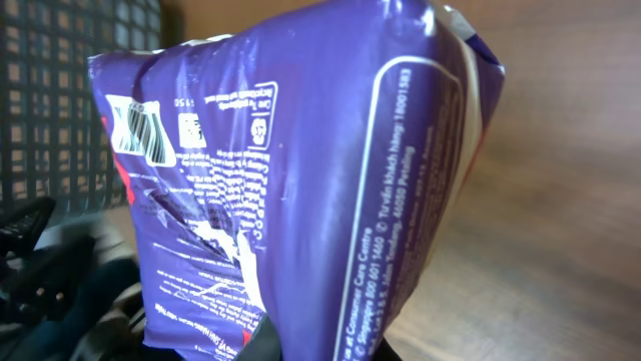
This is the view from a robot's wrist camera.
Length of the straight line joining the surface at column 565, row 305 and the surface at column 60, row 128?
572 millimetres
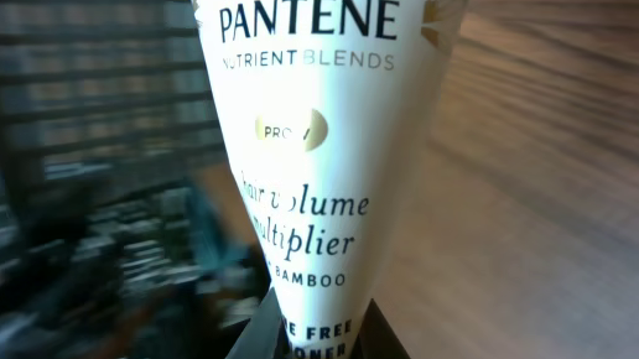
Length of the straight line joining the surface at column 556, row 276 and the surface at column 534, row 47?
108 millimetres
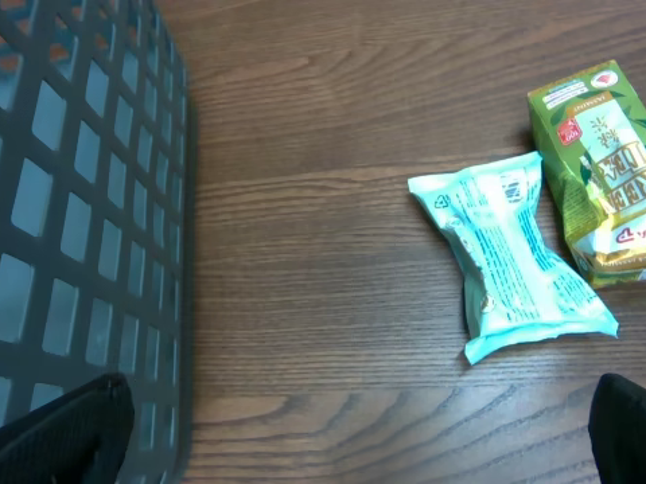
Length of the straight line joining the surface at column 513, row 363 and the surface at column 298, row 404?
133 millimetres
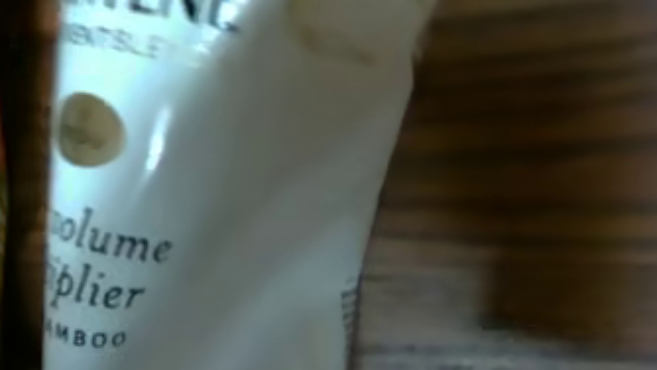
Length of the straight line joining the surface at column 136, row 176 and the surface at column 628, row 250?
81 millimetres
